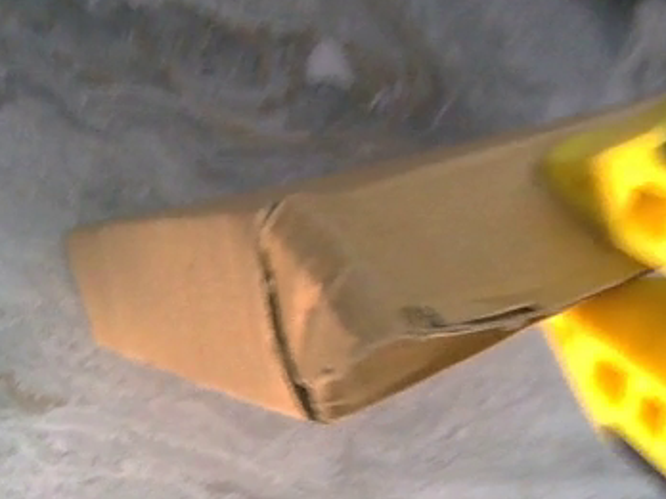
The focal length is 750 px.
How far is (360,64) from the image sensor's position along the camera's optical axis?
311mm

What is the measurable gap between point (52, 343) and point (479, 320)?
0.536 ft

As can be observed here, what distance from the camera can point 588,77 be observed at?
1.263 feet

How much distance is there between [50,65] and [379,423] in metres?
0.180

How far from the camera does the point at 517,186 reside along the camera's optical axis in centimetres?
14.9

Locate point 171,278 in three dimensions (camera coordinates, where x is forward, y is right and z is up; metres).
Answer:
(0.169, -0.037, -0.007)

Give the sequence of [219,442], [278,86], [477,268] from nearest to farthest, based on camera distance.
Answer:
[477,268] → [219,442] → [278,86]

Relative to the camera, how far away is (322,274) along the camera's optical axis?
120 millimetres

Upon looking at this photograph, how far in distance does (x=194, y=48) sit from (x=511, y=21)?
0.539ft

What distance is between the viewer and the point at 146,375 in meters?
0.253

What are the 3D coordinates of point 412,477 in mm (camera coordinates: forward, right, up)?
(307, 33, -94)

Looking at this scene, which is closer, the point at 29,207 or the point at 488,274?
the point at 488,274

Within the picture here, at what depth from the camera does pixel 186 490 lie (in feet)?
0.843

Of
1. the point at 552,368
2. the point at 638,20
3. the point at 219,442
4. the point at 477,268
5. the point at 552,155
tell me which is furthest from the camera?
the point at 638,20

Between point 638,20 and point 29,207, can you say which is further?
point 638,20

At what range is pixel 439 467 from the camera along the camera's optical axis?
0.315 metres

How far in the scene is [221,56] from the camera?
0.911 ft

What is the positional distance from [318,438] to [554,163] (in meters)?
0.169

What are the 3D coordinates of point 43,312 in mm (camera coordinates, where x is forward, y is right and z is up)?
(237, -92, -20)

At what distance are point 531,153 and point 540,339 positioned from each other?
0.698ft

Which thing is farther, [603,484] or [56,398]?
[603,484]

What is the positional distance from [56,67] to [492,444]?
0.234 m

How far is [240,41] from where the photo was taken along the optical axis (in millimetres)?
283
